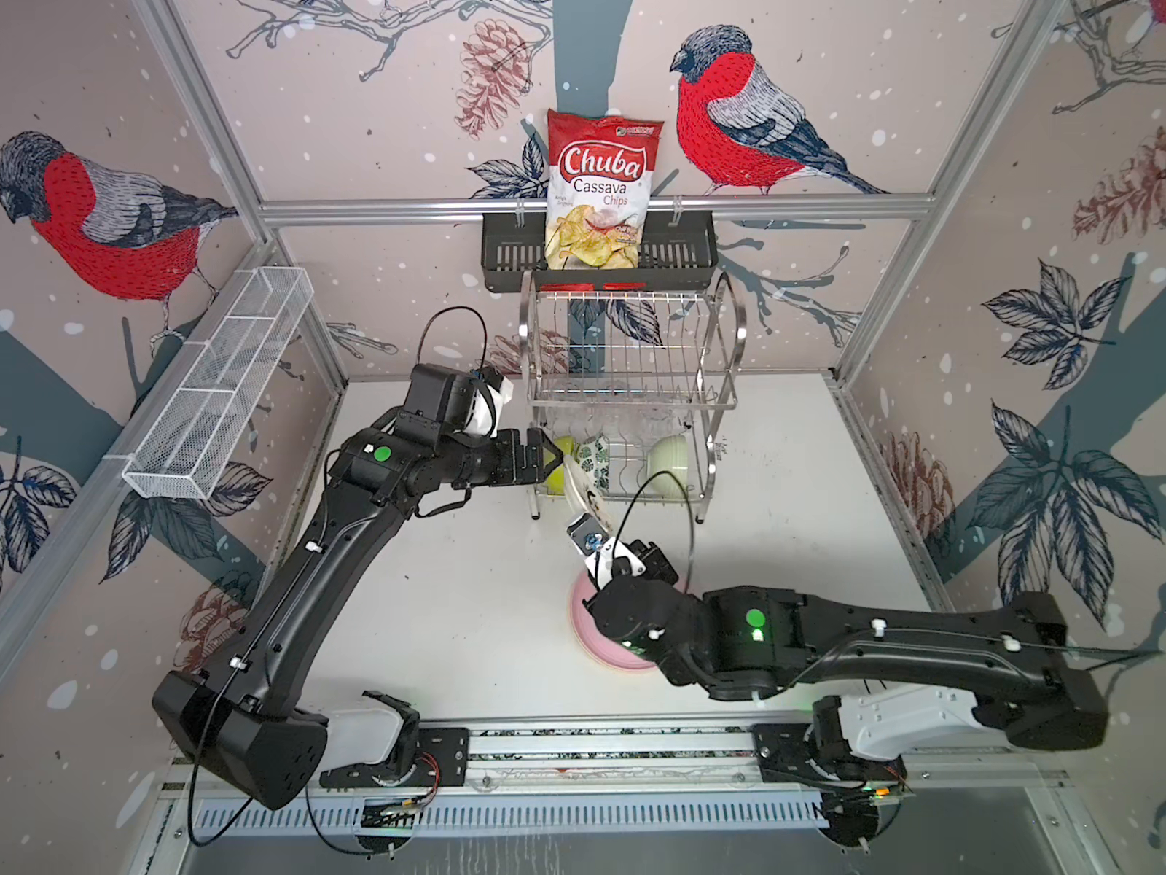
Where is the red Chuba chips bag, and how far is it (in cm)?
(603, 170), 84.4 cm
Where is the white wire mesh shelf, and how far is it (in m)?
(195, 420), 0.748 m
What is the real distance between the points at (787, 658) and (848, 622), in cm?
6.2
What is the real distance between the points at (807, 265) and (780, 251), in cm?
7.0
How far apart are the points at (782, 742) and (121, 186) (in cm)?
117.2
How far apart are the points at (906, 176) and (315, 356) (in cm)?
121.7
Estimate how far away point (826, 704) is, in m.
0.666
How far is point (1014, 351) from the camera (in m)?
0.785
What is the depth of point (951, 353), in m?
0.928
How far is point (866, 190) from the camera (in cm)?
95.2
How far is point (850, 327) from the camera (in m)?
1.185
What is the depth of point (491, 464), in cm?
61.6
